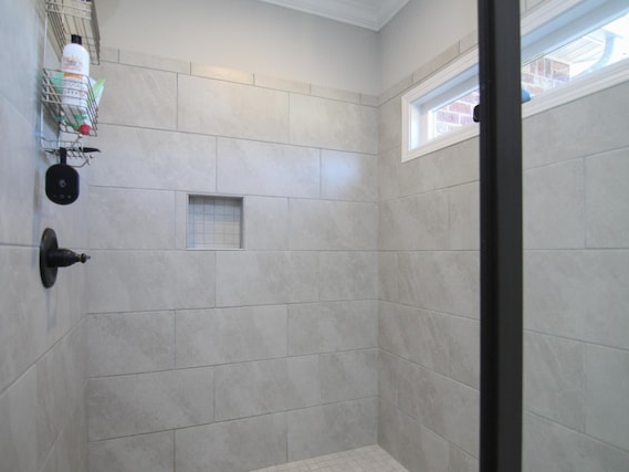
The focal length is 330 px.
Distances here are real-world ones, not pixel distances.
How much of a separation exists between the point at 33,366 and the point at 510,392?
1019mm

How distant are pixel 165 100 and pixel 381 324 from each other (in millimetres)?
1794

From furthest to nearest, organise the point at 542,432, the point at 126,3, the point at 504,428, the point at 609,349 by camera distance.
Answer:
the point at 126,3 → the point at 609,349 → the point at 542,432 → the point at 504,428

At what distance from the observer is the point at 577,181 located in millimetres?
1016

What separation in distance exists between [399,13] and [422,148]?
35.9 inches

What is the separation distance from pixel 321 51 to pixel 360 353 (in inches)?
75.4

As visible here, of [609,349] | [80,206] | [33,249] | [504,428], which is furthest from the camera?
[80,206]

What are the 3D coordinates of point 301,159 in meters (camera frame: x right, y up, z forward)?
(-0.08, 0.46, 2.00)

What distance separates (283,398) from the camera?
1912 millimetres

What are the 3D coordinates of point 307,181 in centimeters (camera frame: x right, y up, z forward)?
(-4, 33, 201)

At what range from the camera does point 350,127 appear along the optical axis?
2.14 metres

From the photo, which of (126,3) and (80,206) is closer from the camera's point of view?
(80,206)

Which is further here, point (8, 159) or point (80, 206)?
point (80, 206)

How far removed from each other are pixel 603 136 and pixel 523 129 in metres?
0.69

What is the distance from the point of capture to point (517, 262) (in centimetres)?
47

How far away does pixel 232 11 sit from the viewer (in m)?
1.87

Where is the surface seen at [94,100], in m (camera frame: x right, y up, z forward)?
(-0.61, 0.38, 0.92)

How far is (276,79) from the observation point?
6.40 ft

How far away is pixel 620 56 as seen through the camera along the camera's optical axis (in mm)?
887

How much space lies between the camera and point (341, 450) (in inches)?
79.8

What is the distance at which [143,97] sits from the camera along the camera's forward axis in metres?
1.67

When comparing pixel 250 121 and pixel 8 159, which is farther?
pixel 250 121

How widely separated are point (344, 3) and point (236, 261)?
1.72m
